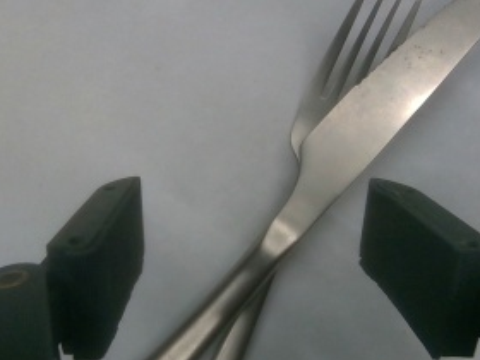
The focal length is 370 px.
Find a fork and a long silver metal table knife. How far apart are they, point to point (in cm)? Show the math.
Fork: at (324, 93), depth: about 13.7 cm
Long silver metal table knife: at (367, 119), depth: about 11.9 cm
Offset in the image plane: about 1.5 cm
Depth offset = 13.7 - 11.9 = 1.8 cm
Straight-line distance = sqrt(offset in the image plane^2 + depth offset^2) = sqrt(1.5^2 + 1.8^2) = 2.3 cm
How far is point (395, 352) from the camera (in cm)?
12.7
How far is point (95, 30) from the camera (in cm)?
14.7
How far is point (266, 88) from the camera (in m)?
0.139
